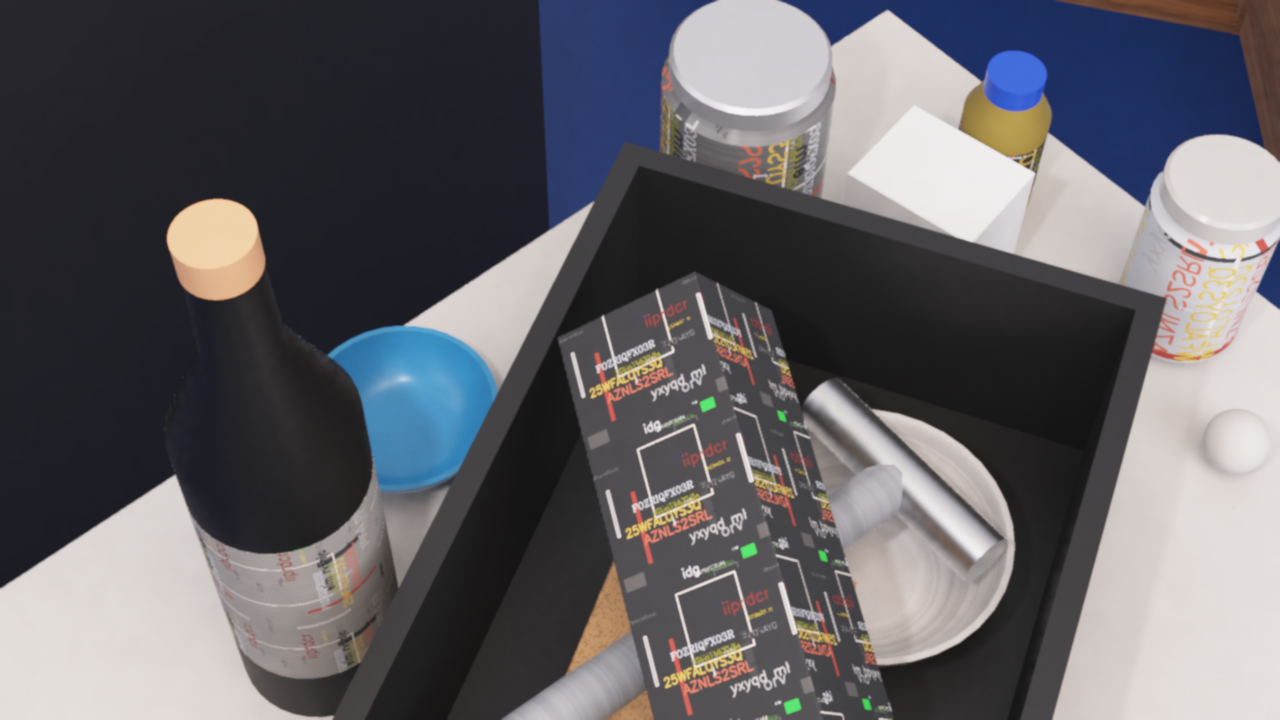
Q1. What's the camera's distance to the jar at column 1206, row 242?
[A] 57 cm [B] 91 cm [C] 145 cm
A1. B

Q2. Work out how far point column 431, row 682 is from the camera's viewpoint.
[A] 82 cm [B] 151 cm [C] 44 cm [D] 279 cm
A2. A

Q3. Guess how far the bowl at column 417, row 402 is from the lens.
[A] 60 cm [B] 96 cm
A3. B

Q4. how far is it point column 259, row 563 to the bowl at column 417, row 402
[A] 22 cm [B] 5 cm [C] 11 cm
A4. A

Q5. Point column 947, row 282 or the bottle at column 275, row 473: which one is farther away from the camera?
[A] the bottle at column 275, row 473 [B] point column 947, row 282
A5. B

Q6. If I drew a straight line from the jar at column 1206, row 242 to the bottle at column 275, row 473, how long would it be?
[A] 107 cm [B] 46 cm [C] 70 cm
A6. B

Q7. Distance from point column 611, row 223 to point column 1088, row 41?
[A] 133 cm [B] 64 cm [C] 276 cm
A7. A

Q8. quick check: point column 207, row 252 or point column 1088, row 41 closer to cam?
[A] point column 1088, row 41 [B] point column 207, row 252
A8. B

